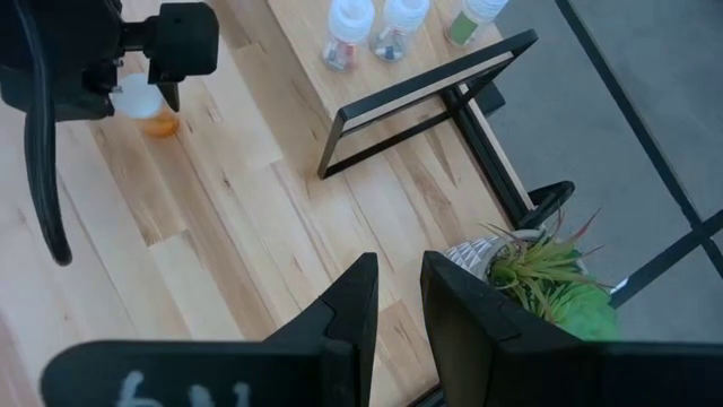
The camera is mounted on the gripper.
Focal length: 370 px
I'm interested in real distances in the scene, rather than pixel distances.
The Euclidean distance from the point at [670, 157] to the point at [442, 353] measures 197 cm.
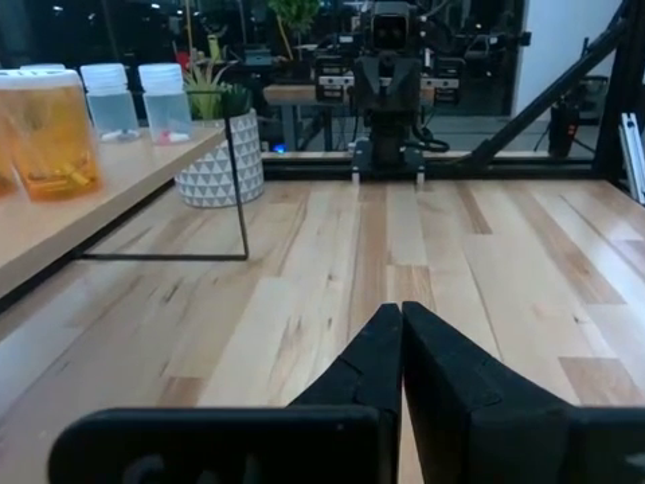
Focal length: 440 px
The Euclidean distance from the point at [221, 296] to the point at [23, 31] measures 441 cm.
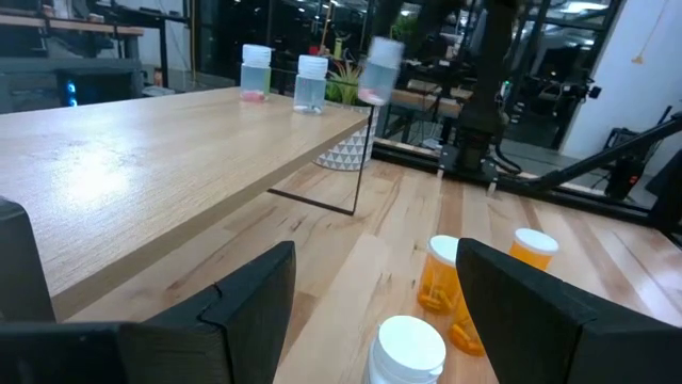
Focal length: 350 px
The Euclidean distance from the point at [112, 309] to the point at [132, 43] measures 393 cm.
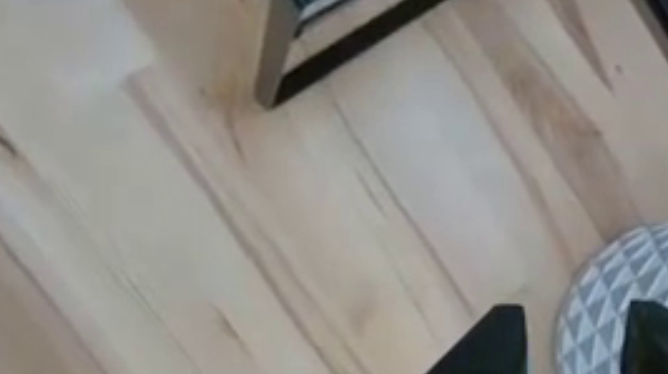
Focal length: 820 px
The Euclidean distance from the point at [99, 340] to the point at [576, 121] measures 25 cm.
